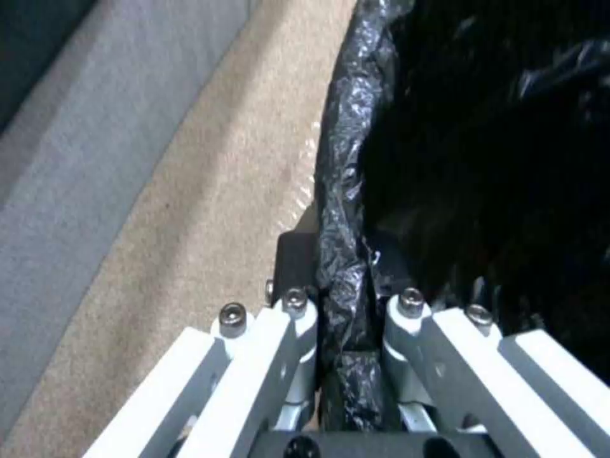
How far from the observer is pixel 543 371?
0.223 feet

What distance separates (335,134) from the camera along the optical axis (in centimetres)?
10.9

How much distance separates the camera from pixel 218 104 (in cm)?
44.7

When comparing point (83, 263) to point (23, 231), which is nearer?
point (23, 231)

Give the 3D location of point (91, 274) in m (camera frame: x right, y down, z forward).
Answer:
(-0.247, 0.041, 0.359)

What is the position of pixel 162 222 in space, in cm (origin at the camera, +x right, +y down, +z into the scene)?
(-17.6, -0.5, 38.8)

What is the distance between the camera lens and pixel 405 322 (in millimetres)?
85

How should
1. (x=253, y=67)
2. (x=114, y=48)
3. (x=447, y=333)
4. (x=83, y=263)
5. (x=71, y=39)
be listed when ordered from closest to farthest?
1. (x=447, y=333)
2. (x=71, y=39)
3. (x=114, y=48)
4. (x=83, y=263)
5. (x=253, y=67)

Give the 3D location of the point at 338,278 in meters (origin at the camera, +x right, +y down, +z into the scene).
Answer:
(0.011, 0.012, 0.094)

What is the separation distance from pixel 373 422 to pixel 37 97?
11.60 inches

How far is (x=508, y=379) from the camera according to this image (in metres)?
0.061

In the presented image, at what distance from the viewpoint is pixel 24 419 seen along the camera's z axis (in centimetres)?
31.8

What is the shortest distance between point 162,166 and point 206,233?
10.0cm

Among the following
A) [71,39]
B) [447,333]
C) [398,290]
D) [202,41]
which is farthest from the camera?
[202,41]

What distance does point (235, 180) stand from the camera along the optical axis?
1.336ft

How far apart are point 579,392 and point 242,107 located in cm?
43.7

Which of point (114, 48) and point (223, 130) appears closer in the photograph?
point (114, 48)

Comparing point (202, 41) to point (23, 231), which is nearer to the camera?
point (23, 231)

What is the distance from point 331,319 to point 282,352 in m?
0.021

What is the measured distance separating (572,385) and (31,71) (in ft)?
1.004

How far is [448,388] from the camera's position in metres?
0.072

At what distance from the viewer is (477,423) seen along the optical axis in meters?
0.064

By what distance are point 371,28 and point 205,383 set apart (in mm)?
110
